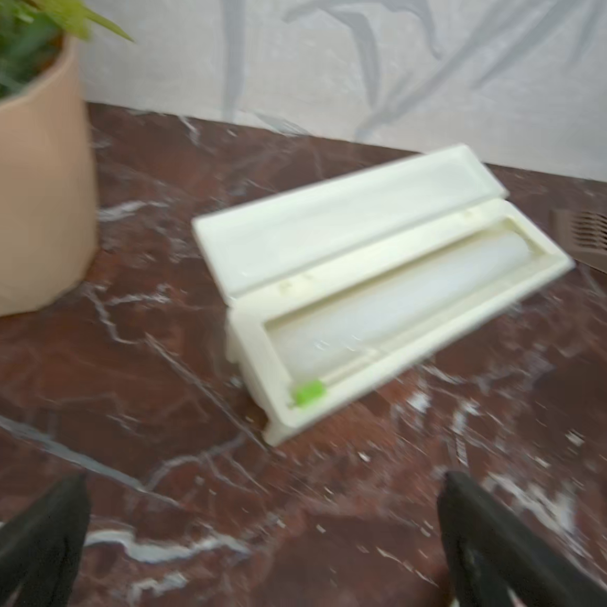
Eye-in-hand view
How far ahead of the fingertips is the small green slider, measured along the gripper's pointing direction?
a: 117 mm b: 247 mm
a
How far ahead of your fingertips is the lid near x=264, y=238, counting only the way the gripper faces?
a: 224 mm b: 436 mm c: 115 mm
a
Looking at the gripper, is the small green slider off to its left or its right?
a: left b: right
b
How far sideways must you move the gripper to be aligned with the lid (millimetres)?
Right: 3 mm
